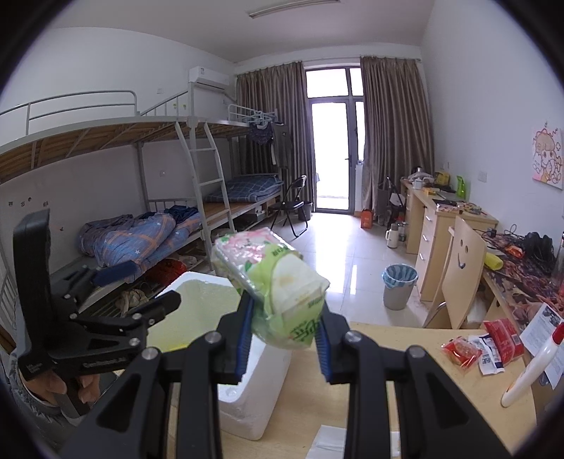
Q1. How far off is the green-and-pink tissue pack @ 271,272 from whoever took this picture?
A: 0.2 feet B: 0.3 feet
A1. B

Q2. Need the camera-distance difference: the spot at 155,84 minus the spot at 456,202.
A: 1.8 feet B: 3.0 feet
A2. A

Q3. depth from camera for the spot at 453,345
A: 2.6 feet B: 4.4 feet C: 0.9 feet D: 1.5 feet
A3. C

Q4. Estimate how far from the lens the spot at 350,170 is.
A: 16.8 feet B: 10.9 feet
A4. B

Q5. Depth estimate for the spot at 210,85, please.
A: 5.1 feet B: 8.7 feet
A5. B

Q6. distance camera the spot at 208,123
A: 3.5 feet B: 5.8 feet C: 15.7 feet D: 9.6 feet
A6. B

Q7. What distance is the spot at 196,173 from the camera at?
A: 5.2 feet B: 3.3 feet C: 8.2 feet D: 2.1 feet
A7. A

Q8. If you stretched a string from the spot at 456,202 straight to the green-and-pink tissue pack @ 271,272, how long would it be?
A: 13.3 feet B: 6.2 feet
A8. B

